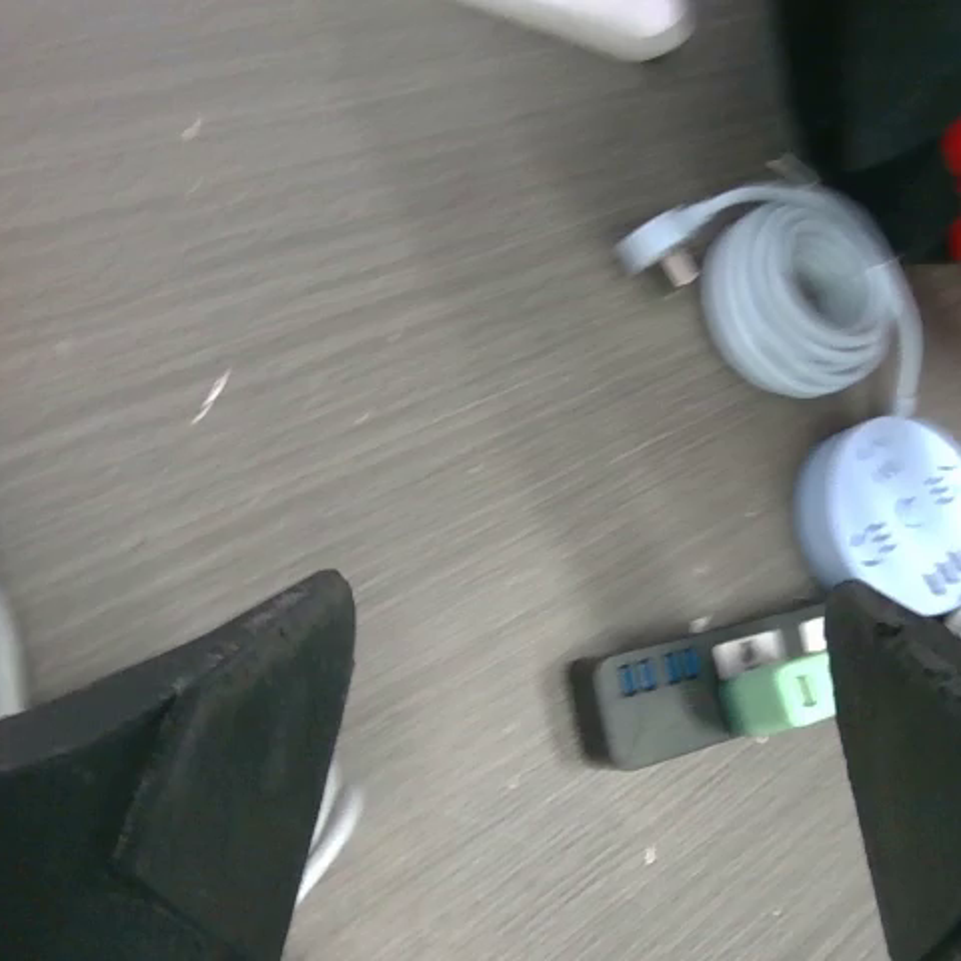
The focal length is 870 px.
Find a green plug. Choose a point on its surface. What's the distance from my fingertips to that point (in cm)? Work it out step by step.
Where the fingertips would meet: pixel (585, 590), depth ≈ 14.9 cm
Green plug: pixel (779, 695), depth ≈ 34.0 cm
Forward = object depth - fingertip depth = 34.0 - 14.9 = 19.1 cm
Right of the fingertips ≈ 7.3 cm
Down from the fingertips ≈ 6.4 cm
Straight-line distance = √(forward² + right² + down²) = √(19.1² + 7.3² + 6.4²) = 21.4 cm
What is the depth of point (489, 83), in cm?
44.6
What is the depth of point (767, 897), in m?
0.400
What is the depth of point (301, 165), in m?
0.393
